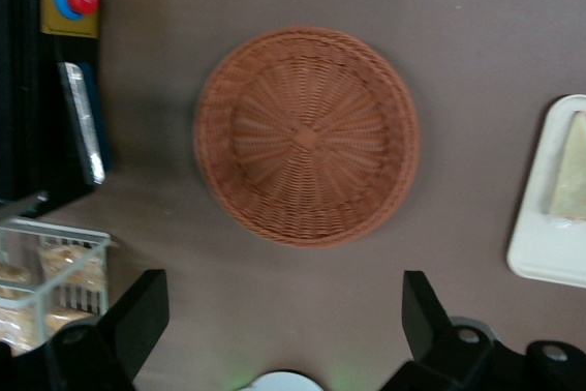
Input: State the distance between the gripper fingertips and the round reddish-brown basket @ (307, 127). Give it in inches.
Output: 15.8in
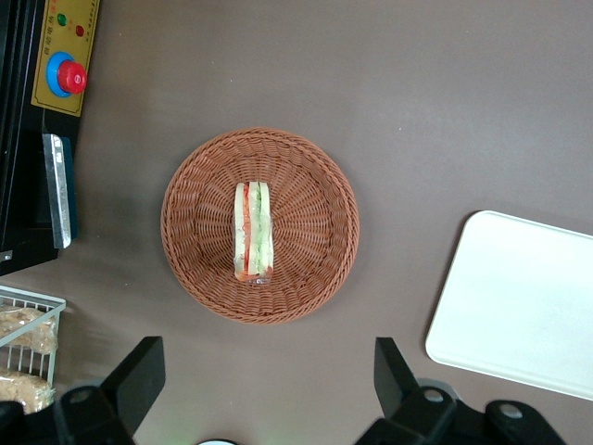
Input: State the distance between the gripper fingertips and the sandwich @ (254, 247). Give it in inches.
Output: 12.6in
